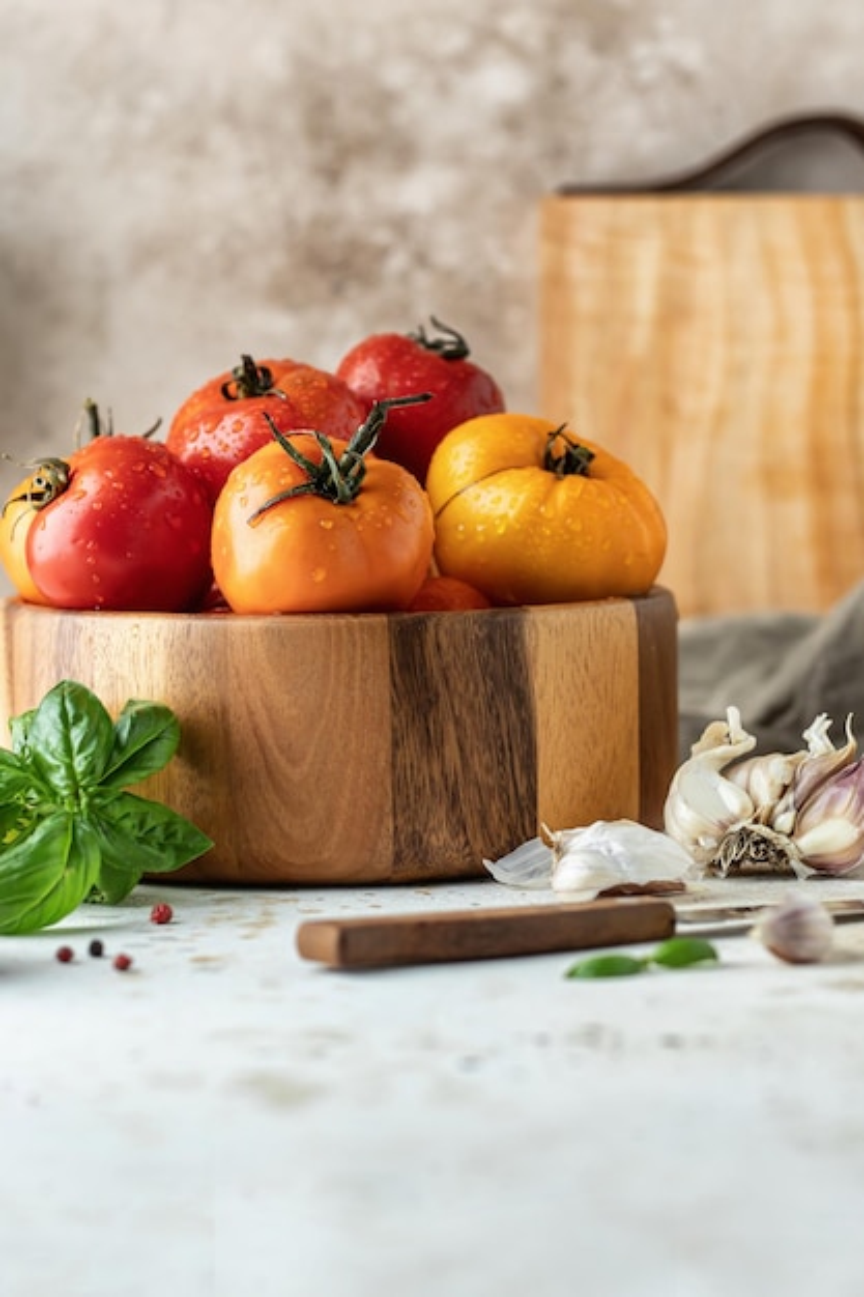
So how far away from us is the red tomato at [251, 411] in this picture? Tell me briefly. Maybe 97.7 centimeters.
Length of the garlic skin at [591, 858] (longest side)? Tell me briefly. Probably 6.4 centimeters.
Edge to edge, how wide is the ripe tomato at [541, 514]? Tell me briefly. 8.4 centimeters or so.
What is the distance between the camera and the knife at [483, 931]? Tell me briefly. Around 82.4 centimeters.
How big is the red tomato at [251, 411] along its longest side? Answer in a sentence. I make the red tomato at [251, 411] about 6.5 centimeters.
Estimate the camera's range to the ripe tomato at [541, 514]. Answer in a sentence. It's about 95.6 centimeters away.
